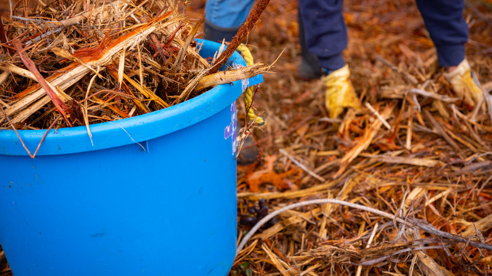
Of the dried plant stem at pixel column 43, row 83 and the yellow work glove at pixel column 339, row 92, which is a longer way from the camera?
yellow work glove

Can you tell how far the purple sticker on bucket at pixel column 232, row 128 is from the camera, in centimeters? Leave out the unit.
106

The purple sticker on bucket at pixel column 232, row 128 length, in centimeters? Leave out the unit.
11

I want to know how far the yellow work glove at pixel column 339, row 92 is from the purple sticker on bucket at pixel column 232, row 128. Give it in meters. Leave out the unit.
0.67

